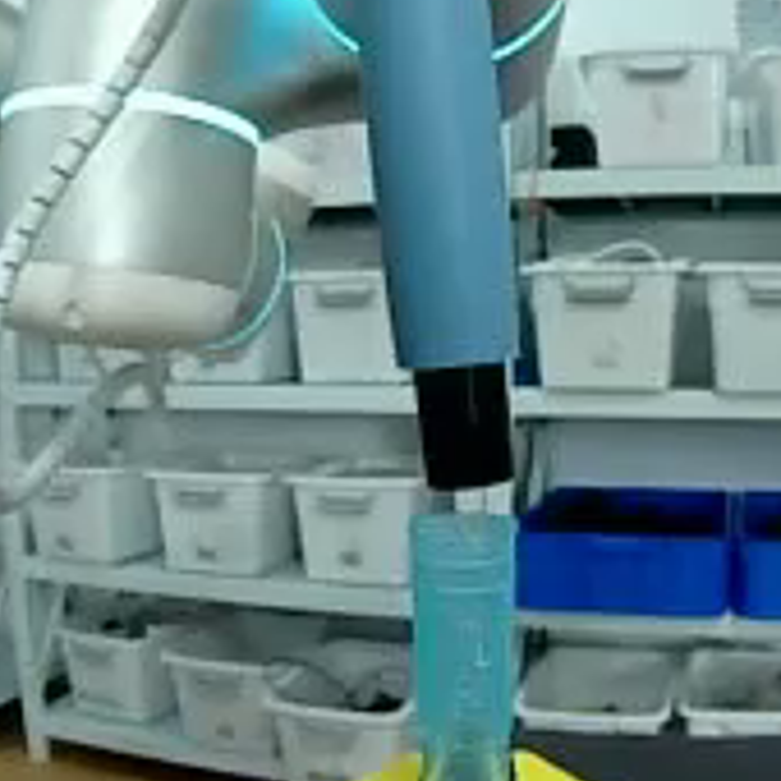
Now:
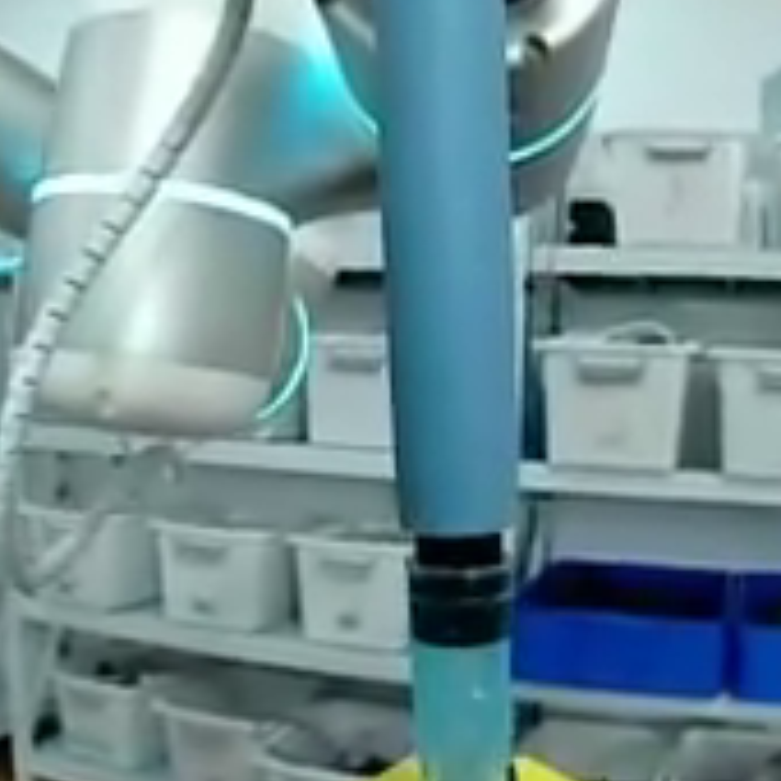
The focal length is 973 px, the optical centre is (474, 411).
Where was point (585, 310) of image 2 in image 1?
[571, 234]
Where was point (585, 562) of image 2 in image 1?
[584, 488]
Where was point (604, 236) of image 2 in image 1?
[586, 159]
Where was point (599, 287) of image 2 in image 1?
[584, 210]
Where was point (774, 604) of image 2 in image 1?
[775, 520]
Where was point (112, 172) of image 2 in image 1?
[78, 84]
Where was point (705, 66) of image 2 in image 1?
out of view
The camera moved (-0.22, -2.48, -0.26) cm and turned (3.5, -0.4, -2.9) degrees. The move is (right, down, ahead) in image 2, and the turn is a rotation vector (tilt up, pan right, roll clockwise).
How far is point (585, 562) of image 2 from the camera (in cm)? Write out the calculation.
Same point in image 1: (584, 488)
Lens distortion: small
With the camera's turn undone = (584, 488) rotated by (-3.5, 0.4, 2.9) degrees = (586, 554)
Disparity in y = 554 - 562 = -8 px, too small to triangulate
Estimated depth ~ 228.3 cm
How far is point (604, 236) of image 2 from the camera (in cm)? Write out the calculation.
Same point in image 1: (586, 159)
Lens distortion: small
With the camera's turn undone = (586, 159) rotated by (-3.5, 0.4, 2.9) degrees = (602, 227)
Disparity in y = 227 - 236 = -9 px, too small to triangulate
Estimated depth ~ 201.0 cm
